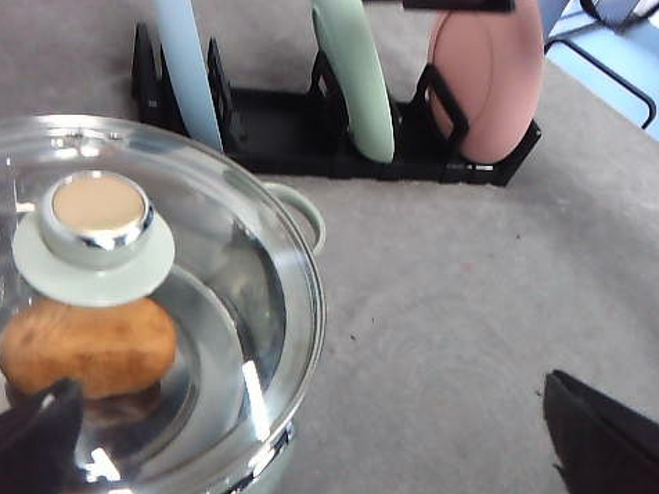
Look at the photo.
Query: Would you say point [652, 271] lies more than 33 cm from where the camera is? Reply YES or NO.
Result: YES
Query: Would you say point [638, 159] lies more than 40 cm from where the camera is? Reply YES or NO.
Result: YES
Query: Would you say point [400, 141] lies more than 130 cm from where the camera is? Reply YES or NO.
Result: NO
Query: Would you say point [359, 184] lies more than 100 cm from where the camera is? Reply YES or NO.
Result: NO
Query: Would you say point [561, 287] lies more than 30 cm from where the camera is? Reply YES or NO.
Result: YES
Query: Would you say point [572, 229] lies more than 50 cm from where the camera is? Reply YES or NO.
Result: YES
